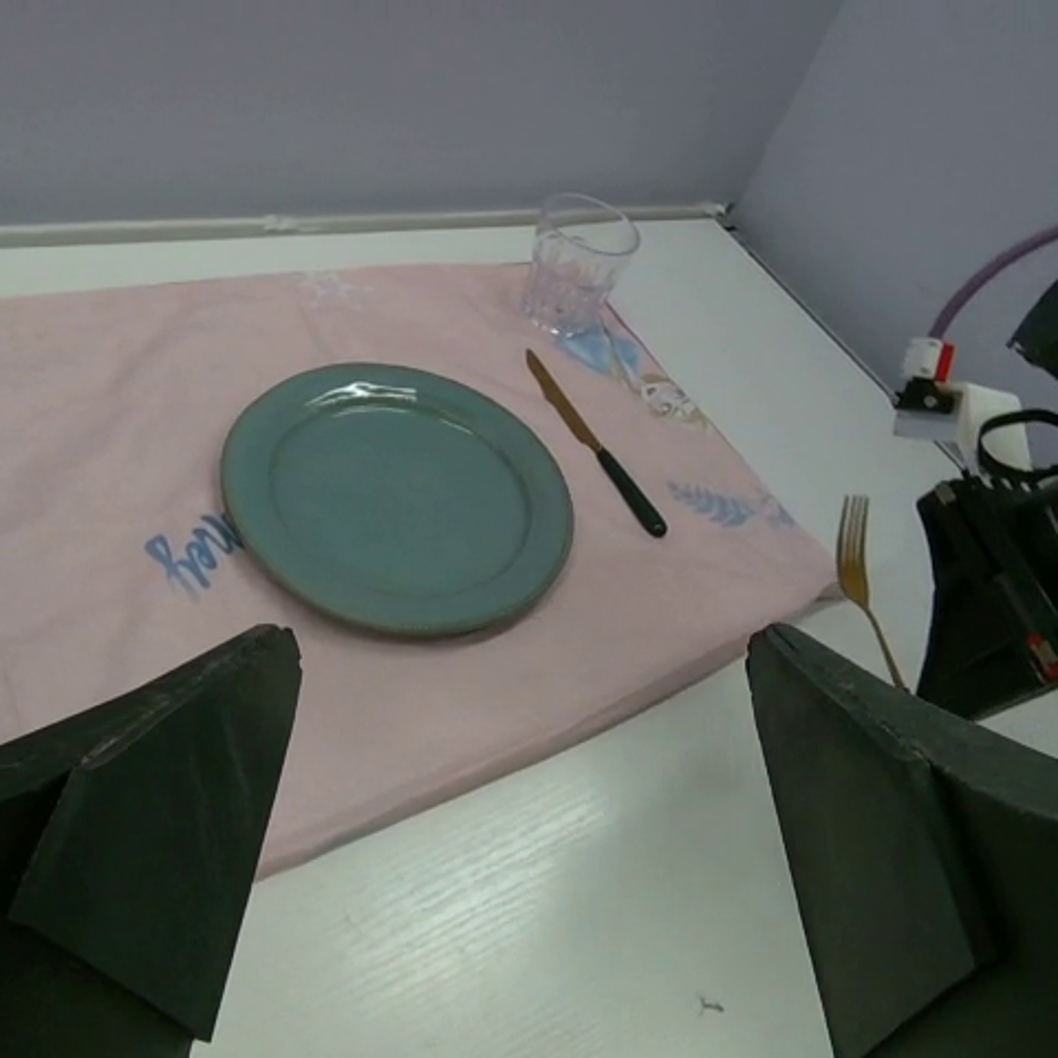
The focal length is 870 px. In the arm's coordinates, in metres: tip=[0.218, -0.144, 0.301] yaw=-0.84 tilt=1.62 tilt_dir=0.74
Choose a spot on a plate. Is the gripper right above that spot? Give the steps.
Plate: at (386, 490)
Where the gripper would land: (325, 1028)
Gap right in the image ≈ -0.013 m, ignoring height (the point only appears right of the landing spot because of the viewpoint)
Gap up in the image ≈ 0.298 m
Image right, in the arm's axes = (cos(yaw), sin(yaw)) = (cos(-0.84), sin(-0.84)) = (0.667, -0.745)
Image up, in the arm's axes = (-sin(yaw), cos(yaw)) = (0.745, 0.667)
Move = gap right × image right + gap up × image up = -0.013 × (0.667, -0.745) + 0.298 × (0.745, 0.667) = (0.213, 0.208) m
Target = tip + move = (0.218, -0.144) + (0.213, 0.208) = (0.431, 0.064) m
Length of the move = √(0.213² + 0.208²) = 0.298 m
Lined up (within 0.02 m)? 0.298 ≥ 0.02, so no
